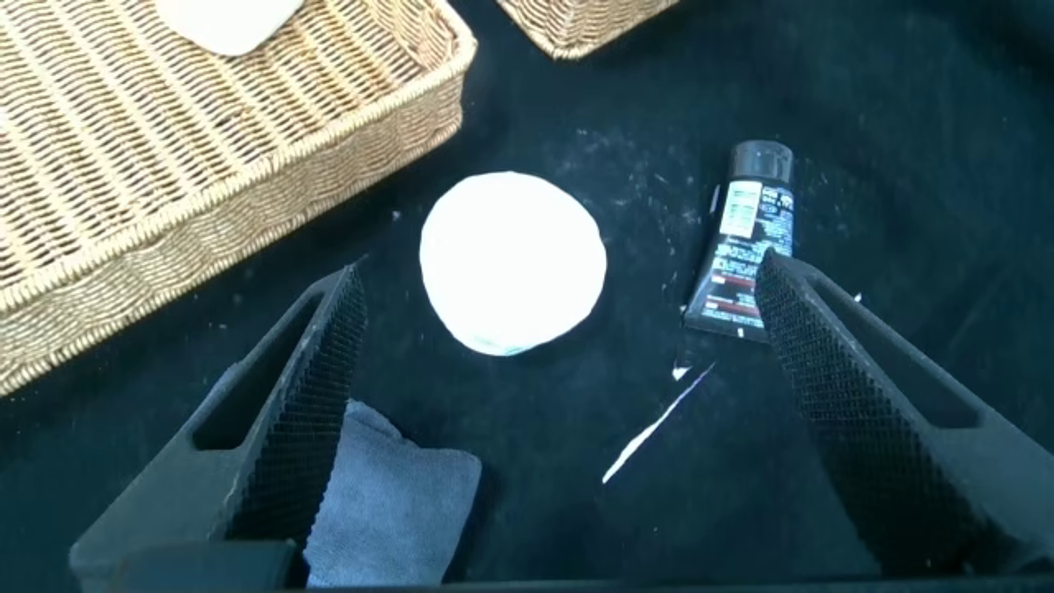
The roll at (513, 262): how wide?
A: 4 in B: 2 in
A: 4 in
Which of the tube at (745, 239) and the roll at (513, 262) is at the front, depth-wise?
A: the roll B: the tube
A: the roll
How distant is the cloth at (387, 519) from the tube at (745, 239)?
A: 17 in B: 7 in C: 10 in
C: 10 in
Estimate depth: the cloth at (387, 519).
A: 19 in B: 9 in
B: 9 in
